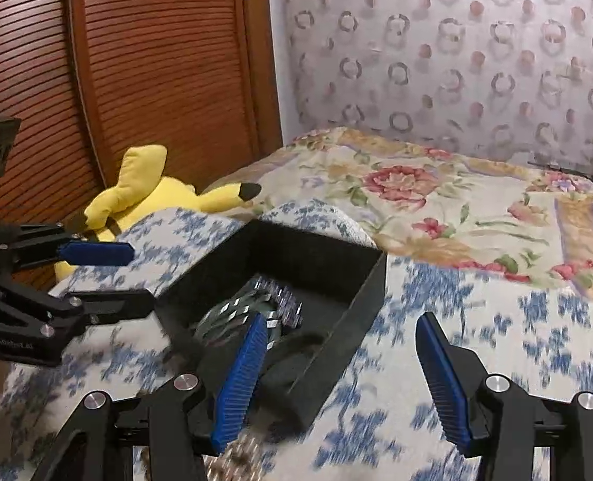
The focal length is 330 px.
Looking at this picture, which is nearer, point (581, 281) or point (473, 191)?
point (581, 281)

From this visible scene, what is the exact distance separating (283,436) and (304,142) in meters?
1.31

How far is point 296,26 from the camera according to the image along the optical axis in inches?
74.49

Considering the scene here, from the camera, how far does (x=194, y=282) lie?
248mm

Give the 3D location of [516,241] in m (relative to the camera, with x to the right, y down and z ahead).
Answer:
(0.572, 0.003, 0.713)

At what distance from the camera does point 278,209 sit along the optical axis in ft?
2.66

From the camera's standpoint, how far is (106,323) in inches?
5.86

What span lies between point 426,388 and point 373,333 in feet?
0.21

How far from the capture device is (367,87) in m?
1.90

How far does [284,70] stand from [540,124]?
1738 mm

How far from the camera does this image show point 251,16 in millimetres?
1114

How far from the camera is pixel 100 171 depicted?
2.671 feet

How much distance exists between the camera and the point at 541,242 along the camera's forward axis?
68.5 cm

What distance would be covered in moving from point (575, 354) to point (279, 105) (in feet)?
7.54

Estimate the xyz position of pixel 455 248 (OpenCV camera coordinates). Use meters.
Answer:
(0.383, 0.020, 0.720)

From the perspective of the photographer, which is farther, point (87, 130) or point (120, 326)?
point (87, 130)

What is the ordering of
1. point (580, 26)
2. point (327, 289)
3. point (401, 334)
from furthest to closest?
point (580, 26)
point (327, 289)
point (401, 334)

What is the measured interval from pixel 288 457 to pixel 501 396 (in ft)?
0.50

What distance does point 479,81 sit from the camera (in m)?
1.51

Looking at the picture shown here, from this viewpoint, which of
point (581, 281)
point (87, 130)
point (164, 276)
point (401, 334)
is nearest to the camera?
point (401, 334)

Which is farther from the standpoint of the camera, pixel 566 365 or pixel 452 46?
pixel 452 46

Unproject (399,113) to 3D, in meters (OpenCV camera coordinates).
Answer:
(0.641, -0.815, 1.889)
